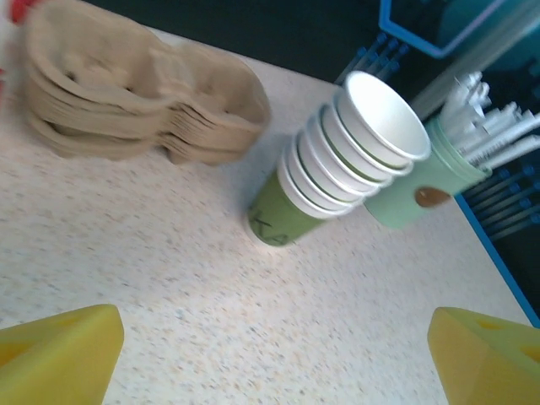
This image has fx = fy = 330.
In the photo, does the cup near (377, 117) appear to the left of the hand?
nope
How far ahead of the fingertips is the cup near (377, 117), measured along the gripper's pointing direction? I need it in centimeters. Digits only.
23.5
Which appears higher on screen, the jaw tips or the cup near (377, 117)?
the cup near (377, 117)
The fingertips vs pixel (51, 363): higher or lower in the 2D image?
higher
